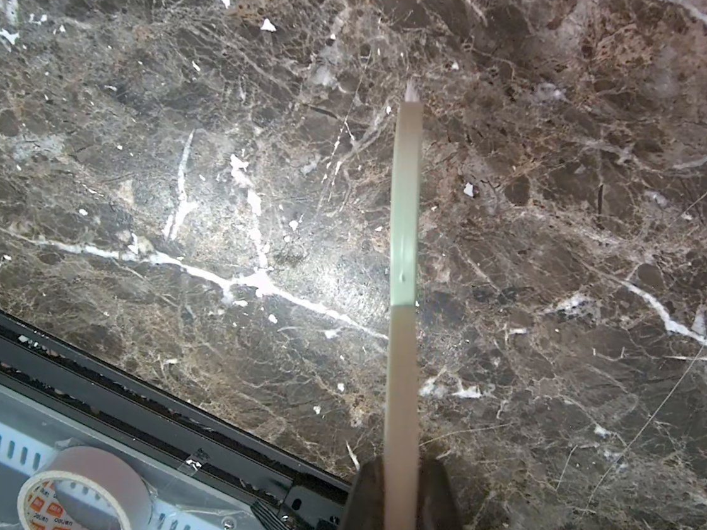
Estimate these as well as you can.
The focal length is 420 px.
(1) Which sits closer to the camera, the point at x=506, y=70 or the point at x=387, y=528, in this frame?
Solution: the point at x=387, y=528
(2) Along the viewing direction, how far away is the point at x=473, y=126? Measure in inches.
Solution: approximately 9.6 in
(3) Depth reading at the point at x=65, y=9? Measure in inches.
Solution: approximately 10.6 in
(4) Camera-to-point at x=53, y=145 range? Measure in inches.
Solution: approximately 11.7 in
